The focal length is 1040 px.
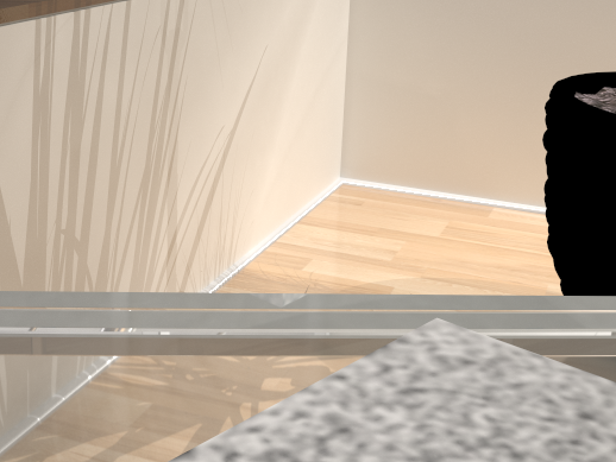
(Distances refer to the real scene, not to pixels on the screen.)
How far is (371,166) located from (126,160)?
0.85m

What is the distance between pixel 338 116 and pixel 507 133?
311 millimetres

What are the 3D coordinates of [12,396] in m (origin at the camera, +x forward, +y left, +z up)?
(0.38, 0.11, -0.06)

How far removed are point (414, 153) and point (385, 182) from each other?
8 cm

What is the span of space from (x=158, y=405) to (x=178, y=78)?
37.3 inches

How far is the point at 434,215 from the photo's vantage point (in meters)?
1.85

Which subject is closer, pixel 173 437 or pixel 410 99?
pixel 173 437

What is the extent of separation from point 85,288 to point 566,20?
3.34 feet

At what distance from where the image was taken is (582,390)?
0.20 meters

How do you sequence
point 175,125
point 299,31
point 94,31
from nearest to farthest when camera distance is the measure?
point 94,31 < point 175,125 < point 299,31

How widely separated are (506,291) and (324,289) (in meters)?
0.27

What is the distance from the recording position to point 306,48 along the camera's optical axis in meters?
1.71

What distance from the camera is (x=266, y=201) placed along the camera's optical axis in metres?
1.65

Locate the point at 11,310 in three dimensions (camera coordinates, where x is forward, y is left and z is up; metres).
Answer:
(0.45, 0.13, -0.03)

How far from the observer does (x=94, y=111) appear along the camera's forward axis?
111 cm

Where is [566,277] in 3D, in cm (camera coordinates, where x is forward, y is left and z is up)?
(127, -31, -6)

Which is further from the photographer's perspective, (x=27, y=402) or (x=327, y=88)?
(x=327, y=88)

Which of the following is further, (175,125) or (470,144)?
(470,144)

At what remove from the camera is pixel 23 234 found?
1022 mm

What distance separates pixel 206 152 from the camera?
1.40m

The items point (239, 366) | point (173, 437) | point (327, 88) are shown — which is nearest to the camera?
point (173, 437)

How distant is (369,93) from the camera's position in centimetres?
193

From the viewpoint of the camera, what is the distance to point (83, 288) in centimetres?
115
